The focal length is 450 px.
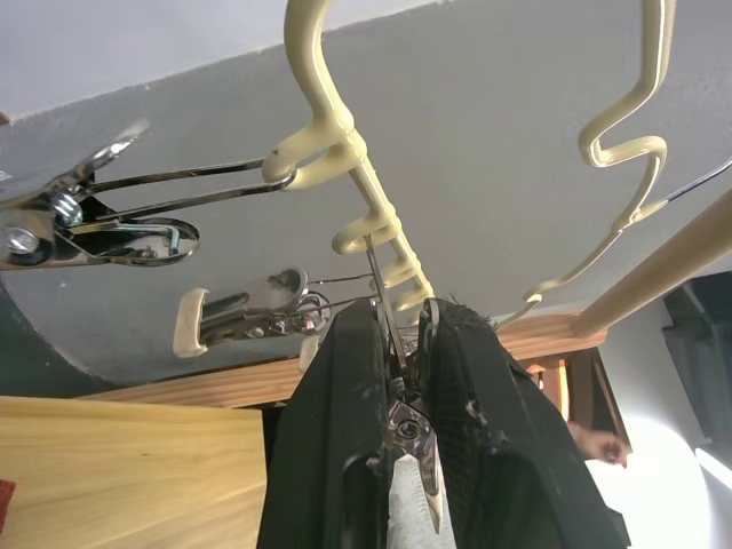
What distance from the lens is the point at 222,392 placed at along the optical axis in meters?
0.54

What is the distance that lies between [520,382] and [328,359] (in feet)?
0.10

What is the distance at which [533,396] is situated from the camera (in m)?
0.07

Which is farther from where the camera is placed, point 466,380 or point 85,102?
point 85,102

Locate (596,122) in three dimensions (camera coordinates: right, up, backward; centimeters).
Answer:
(7.8, 5.0, -14.8)

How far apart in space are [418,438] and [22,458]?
0.29m

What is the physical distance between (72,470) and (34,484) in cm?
2.8

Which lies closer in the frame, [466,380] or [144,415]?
[466,380]

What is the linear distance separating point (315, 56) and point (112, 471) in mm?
362

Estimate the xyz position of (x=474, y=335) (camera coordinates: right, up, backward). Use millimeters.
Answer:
(20, -11, -79)

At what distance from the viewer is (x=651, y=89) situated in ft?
0.44

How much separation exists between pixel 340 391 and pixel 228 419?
0.51 m

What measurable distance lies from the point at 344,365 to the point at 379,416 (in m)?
0.01

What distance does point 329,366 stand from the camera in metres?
0.07

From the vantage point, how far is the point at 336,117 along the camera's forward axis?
0.269 ft

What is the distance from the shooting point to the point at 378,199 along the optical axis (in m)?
0.10

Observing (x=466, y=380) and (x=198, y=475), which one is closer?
(x=466, y=380)

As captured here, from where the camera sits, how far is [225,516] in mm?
474

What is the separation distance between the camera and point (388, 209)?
0.361 feet

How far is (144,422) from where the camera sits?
1.239 ft

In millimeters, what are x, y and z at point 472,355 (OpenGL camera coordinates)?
(18, -13, -74)

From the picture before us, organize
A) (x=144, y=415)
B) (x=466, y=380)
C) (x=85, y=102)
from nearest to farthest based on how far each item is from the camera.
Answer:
(x=466, y=380) → (x=144, y=415) → (x=85, y=102)

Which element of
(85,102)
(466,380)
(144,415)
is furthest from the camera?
(85,102)
